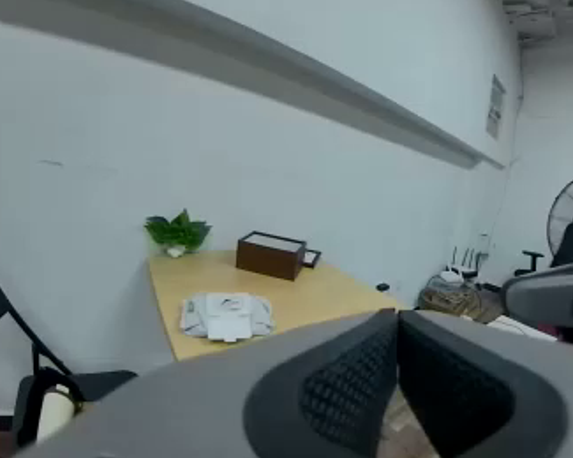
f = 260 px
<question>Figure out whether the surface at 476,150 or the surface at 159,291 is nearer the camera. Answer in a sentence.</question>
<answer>Of the surface at 159,291 and the surface at 476,150, the shallower in depth is the surface at 159,291.</answer>
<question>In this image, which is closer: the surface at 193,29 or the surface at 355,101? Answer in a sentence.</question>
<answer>Looking at the surface at 193,29 and the surface at 355,101, what sits nearer the lens is the surface at 193,29.</answer>
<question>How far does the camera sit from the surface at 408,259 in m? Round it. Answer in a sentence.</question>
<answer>Seen from the camera, the surface at 408,259 lies at a depth of 1.8 m.</answer>
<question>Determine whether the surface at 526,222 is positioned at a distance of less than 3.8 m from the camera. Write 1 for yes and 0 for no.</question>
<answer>1</answer>
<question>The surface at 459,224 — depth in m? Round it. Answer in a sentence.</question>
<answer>The surface at 459,224 has a depth from the camera of 2.1 m.</answer>
